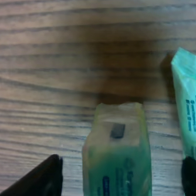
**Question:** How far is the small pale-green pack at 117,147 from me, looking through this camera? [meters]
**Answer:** 0.071 m.

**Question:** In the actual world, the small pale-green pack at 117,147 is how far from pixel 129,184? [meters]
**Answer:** 0.015 m.

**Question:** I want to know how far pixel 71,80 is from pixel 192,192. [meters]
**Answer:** 0.085 m.

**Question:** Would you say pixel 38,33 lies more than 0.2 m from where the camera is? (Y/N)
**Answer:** N.

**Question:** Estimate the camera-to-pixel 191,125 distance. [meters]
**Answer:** 0.085 m.

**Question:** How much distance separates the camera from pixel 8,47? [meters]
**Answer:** 0.116 m.

